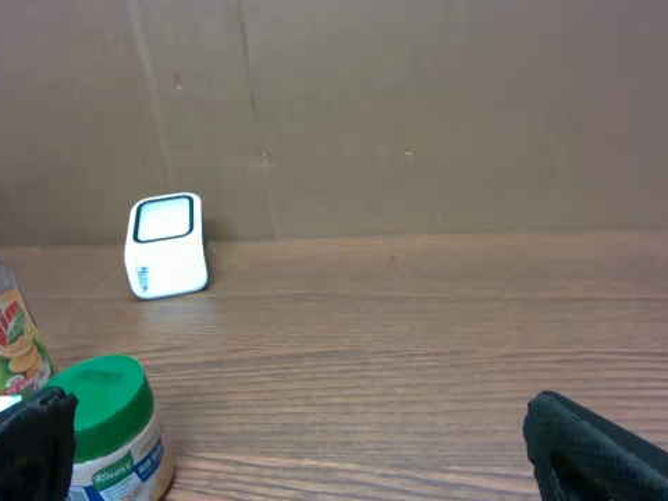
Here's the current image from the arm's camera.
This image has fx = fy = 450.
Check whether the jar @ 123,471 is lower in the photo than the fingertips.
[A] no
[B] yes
[B]
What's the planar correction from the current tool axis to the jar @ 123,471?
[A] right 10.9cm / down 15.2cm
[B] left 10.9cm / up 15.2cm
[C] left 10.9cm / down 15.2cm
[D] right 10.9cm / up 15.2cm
[C]
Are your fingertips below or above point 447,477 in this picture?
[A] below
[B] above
[B]
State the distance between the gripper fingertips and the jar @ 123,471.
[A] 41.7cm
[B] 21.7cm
[B]
